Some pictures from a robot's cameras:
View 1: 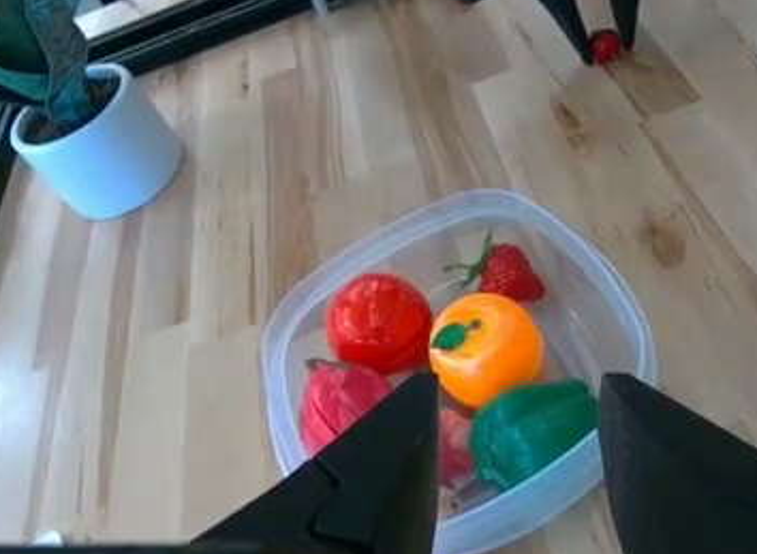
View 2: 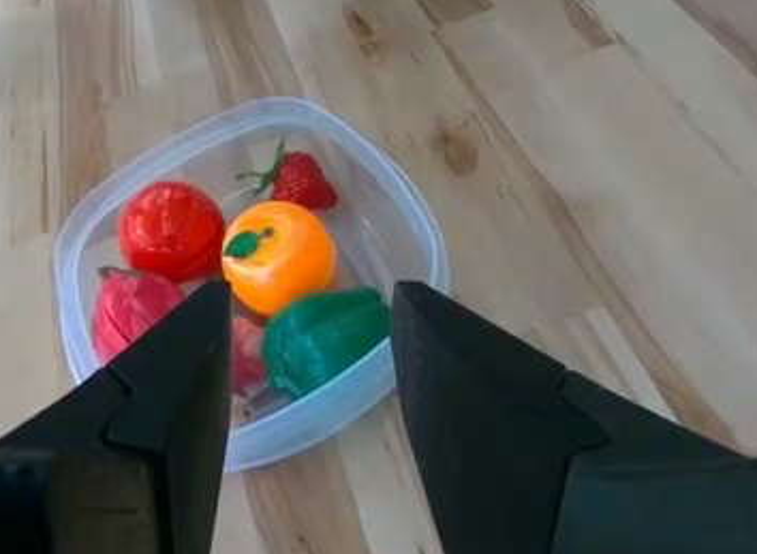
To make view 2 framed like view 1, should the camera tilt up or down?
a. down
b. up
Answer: b
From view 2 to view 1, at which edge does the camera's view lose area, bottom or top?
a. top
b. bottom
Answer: b
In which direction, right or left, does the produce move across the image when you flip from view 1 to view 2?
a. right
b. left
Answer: b
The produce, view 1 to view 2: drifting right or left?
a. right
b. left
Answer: b
